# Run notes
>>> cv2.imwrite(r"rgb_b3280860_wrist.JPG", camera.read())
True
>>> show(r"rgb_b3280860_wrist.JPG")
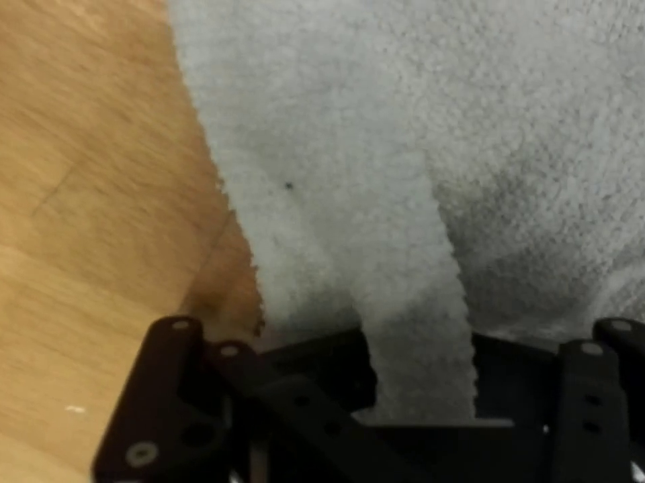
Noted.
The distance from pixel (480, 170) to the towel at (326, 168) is 1.6 in.
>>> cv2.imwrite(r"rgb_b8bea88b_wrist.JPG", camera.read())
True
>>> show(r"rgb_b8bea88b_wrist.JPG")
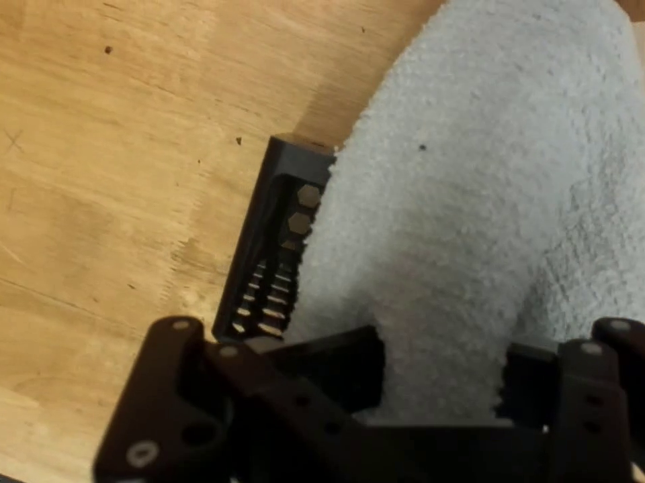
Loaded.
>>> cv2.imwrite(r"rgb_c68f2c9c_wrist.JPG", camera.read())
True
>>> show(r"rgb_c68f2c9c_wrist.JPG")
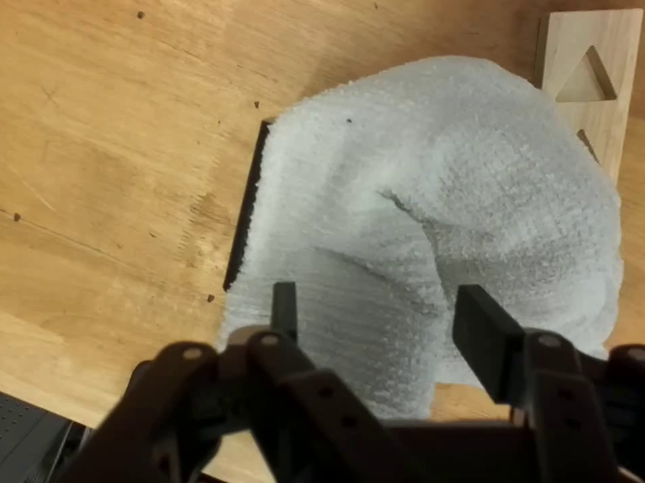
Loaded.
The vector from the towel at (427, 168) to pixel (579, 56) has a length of 7.5 in.
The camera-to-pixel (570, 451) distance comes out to 3.2 in.
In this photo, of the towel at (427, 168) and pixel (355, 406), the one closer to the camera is pixel (355, 406).
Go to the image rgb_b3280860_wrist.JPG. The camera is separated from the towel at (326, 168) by 4.9 in.
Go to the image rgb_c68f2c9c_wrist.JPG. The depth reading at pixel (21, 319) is 14.4 in.
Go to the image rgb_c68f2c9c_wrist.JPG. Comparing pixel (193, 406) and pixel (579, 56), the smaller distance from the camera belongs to pixel (193, 406).
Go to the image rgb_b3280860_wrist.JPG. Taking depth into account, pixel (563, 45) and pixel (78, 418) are 7.2 in apart.
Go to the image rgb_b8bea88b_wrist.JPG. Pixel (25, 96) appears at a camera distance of 11.4 in.
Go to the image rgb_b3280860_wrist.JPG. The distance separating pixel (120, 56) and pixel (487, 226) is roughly 4.2 in.
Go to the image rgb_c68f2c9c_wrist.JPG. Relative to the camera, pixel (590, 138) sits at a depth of 12.5 in.
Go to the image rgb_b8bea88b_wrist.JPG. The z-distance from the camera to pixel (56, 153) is 11.7 in.
